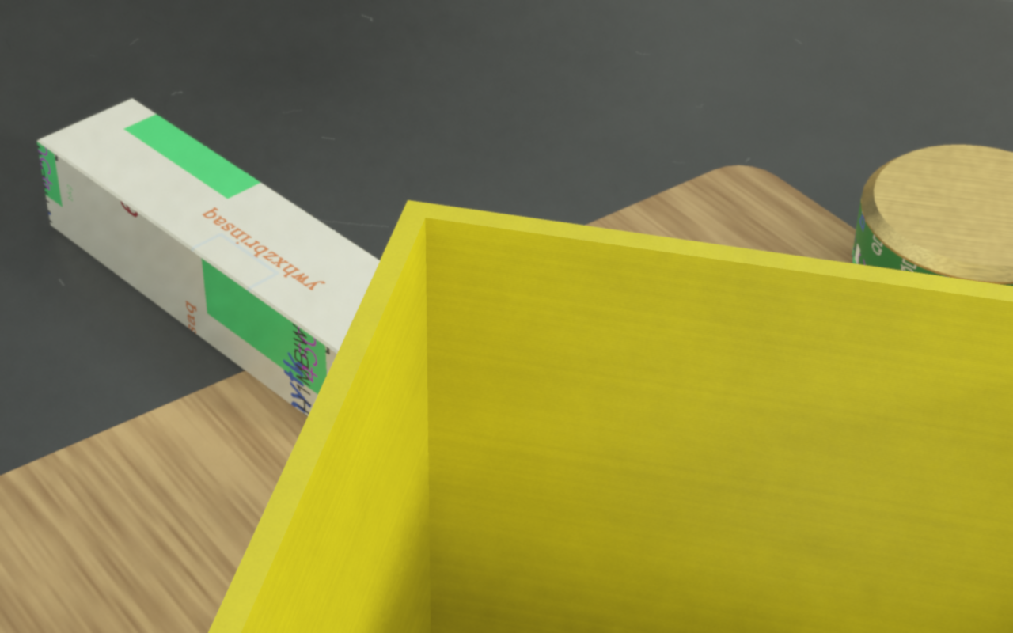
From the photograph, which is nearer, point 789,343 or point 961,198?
point 789,343

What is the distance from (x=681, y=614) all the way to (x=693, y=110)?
1.117 ft

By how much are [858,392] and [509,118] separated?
371 mm

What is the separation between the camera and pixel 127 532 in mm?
604

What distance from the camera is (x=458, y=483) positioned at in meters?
0.499

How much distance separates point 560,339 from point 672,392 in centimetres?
3.0

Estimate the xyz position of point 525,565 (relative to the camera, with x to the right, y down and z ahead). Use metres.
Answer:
(0.005, 0.067, 0.513)

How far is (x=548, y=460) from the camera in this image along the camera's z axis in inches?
19.19

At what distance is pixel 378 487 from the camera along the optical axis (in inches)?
17.41

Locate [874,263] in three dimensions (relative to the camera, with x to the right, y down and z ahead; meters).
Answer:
(0.134, -0.019, 0.690)

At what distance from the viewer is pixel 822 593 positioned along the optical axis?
1.624ft

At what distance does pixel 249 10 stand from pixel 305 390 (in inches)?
11.18

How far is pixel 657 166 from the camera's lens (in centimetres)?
77.2

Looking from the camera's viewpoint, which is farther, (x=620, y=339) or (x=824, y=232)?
(x=824, y=232)

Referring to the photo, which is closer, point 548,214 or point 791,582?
point 791,582

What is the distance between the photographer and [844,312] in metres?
0.439

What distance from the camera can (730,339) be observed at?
0.451 meters
